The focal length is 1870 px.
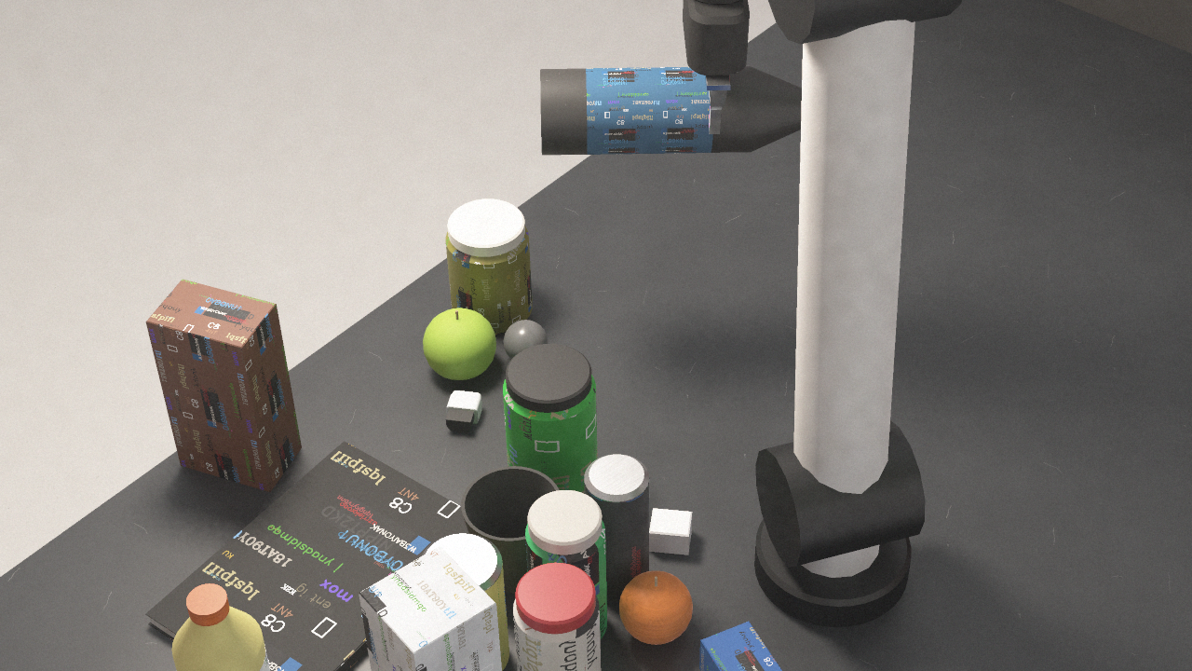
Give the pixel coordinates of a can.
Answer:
(621, 516)

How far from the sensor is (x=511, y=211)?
5.913 ft

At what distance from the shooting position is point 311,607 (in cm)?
157.6

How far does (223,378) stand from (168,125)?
5.541 ft

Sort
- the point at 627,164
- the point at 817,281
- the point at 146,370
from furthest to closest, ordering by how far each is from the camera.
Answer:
the point at 146,370
the point at 627,164
the point at 817,281

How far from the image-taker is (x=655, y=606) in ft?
4.994

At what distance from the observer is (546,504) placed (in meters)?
1.488

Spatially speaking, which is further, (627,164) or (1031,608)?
(627,164)

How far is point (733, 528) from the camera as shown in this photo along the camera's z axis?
1.651 meters

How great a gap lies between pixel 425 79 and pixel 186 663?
201.2cm

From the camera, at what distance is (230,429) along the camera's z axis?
165.2cm

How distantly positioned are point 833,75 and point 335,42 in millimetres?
2222

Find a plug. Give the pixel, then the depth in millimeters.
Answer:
(463,410), 1741 millimeters

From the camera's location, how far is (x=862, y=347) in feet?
4.627

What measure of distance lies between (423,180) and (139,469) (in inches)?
28.93

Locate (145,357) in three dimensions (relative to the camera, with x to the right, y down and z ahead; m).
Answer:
(-0.667, 0.032, 2.770)

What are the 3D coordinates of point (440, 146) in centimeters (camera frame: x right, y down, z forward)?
(-26.2, -31.7, 314.0)

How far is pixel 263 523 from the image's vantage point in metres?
1.647

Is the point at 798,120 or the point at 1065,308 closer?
the point at 798,120
